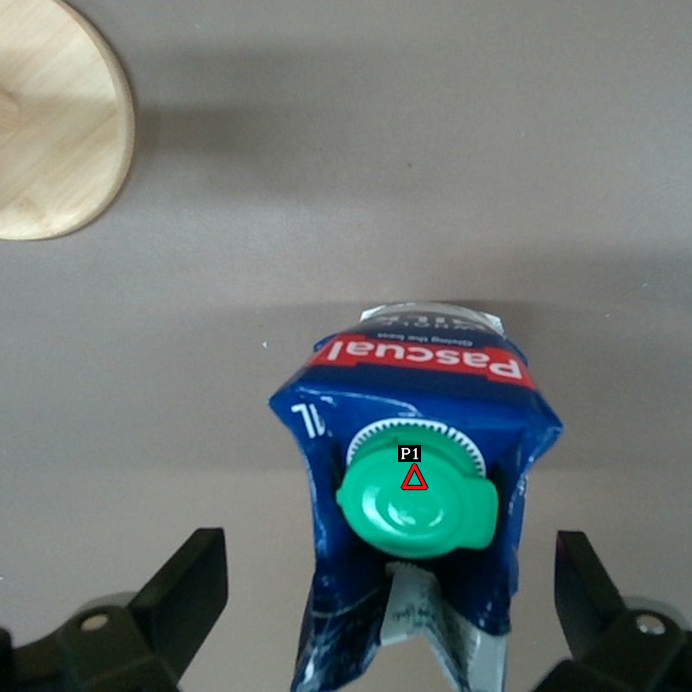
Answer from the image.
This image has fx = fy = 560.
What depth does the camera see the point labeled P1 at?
about 0.12 meters

